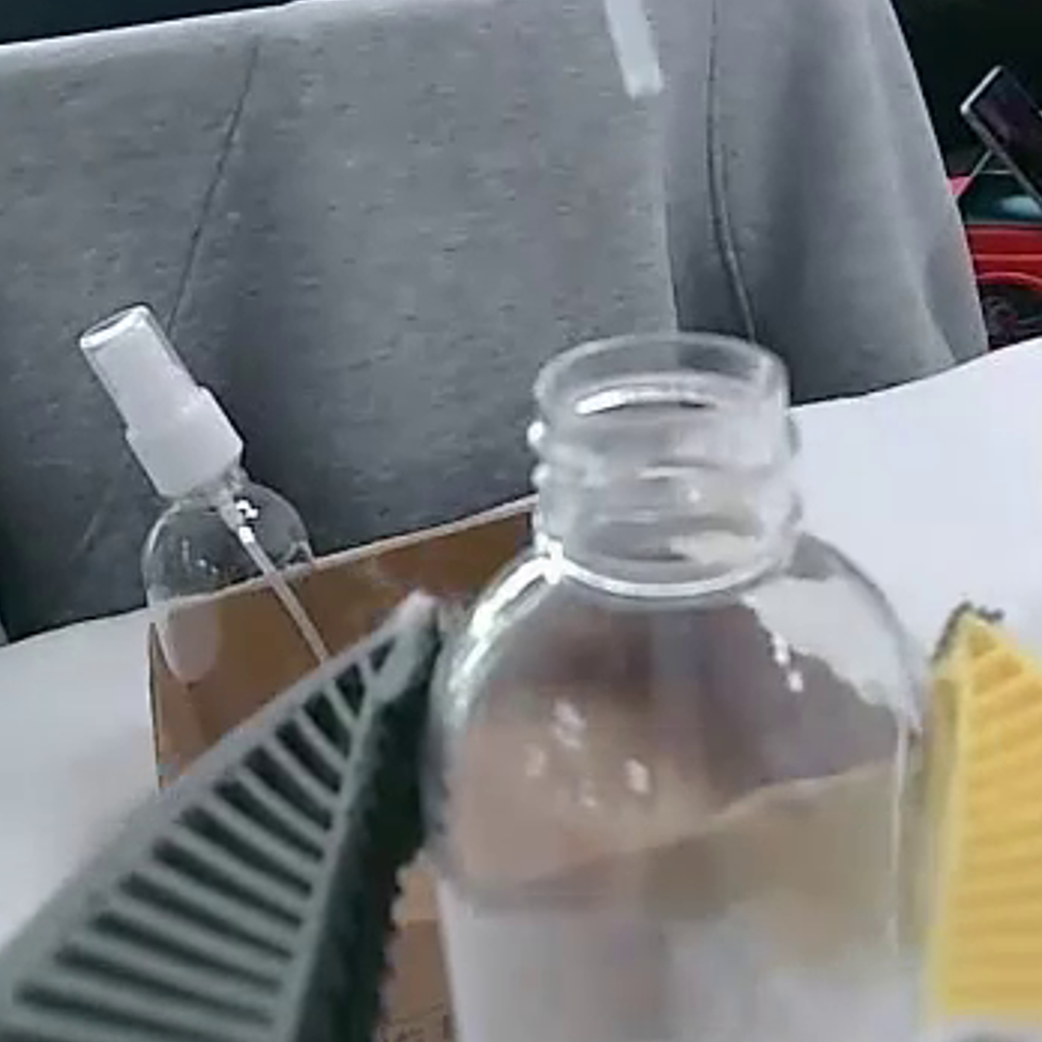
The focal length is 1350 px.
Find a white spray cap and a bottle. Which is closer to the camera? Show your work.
White spray cap: pixel (181, 435), depth ≈ 32.9 cm
Bottle: pixel (672, 765), depth ≈ 10.5 cm
Compare the depths: 10.5 < 32.9
Closer: bottle
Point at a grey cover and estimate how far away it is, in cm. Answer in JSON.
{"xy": [378, 199], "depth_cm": 53.1}
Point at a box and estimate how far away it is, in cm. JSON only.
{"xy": [199, 714], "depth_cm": 36.5}
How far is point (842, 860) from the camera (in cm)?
10.7
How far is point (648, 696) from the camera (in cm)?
10.6
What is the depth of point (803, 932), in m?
0.108
